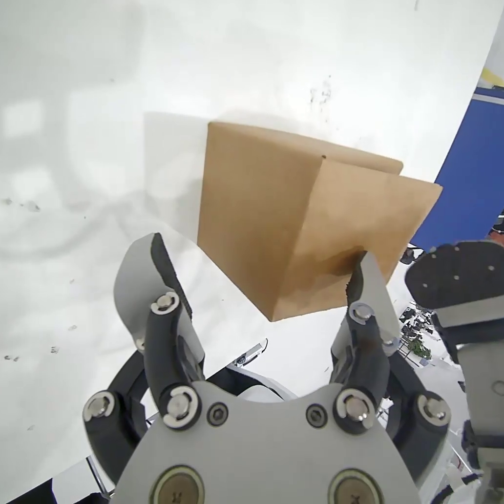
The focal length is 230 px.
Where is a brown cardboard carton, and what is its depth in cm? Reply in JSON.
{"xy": [253, 208], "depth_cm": 11.0}
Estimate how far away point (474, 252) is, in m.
0.13
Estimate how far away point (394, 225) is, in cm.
12.4
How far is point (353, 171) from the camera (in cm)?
8.8
